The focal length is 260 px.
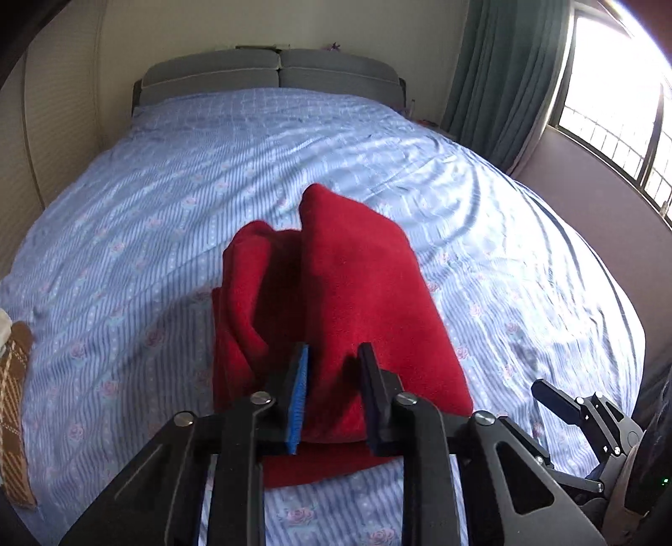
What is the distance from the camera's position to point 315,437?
11.3 cm

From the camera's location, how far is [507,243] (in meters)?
0.411

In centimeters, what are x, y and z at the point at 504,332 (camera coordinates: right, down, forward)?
(21.9, 6.0, 27.1)

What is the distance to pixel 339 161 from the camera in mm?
515

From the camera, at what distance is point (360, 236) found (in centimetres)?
19.7

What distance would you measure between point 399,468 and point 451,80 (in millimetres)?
2732

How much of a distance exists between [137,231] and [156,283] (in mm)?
130

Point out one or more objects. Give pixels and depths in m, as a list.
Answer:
- blue flowered bed sheet (126, 252): 0.264 m
- folded red fleece garment (336, 294): 0.150 m

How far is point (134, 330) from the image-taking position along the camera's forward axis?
198mm

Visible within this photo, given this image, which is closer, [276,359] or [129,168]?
[276,359]

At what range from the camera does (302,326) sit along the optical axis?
0.152 meters

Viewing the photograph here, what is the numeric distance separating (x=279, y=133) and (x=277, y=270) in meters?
0.625

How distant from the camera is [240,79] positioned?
1091mm

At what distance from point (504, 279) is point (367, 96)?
1.612 metres

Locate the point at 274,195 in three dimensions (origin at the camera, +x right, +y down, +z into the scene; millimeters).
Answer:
(-90, -140, 377)

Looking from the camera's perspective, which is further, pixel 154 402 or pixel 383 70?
pixel 383 70

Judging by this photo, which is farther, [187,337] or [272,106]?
[272,106]

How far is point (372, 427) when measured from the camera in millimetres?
69
